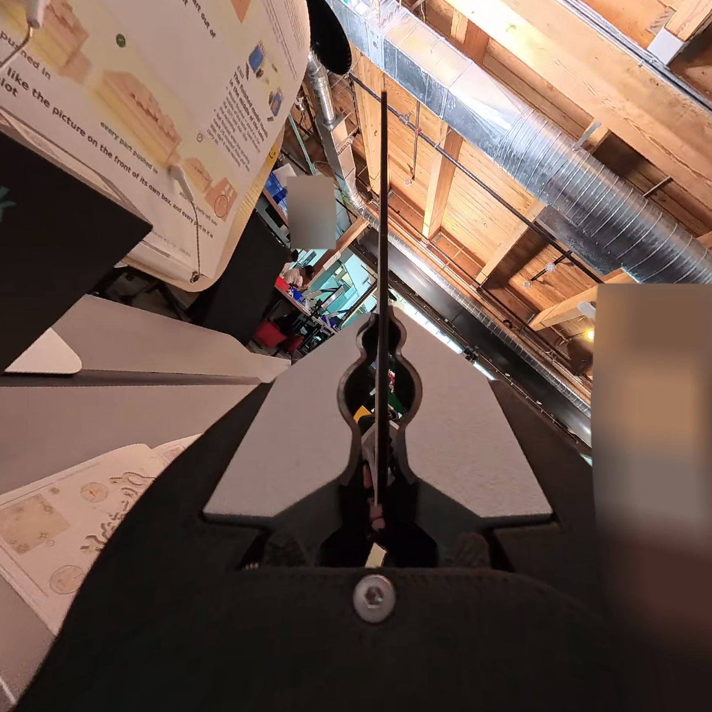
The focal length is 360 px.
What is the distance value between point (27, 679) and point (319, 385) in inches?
7.77

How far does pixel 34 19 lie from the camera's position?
177 millimetres

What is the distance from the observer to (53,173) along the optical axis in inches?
5.66

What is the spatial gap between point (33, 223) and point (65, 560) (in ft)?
0.58

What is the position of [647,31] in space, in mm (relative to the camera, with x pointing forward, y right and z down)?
(1877, 1664, -1841)

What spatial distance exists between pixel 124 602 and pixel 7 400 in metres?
0.31

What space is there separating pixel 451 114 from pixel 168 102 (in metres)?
2.93

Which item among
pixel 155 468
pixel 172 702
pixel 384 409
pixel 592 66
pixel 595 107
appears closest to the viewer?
pixel 172 702

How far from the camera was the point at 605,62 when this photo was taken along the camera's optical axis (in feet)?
6.12

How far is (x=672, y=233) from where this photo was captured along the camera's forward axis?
2104 millimetres

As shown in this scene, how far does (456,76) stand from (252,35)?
108.63 inches

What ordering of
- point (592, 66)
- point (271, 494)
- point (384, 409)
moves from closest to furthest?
point (271, 494)
point (384, 409)
point (592, 66)

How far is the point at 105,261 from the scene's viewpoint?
192 mm

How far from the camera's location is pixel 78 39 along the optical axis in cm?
21.0

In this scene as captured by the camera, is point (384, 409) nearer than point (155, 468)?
Yes

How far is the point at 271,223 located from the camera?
9.058ft

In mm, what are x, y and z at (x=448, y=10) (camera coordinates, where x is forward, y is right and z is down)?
(2869, 785, -2857)

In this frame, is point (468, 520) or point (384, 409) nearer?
point (468, 520)

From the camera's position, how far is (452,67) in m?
2.40

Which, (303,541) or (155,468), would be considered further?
(155,468)

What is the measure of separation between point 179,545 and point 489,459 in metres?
0.06

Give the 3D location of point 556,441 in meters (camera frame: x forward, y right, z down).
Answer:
(0.075, 0.043, 0.018)

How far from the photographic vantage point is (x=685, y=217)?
2.72 meters
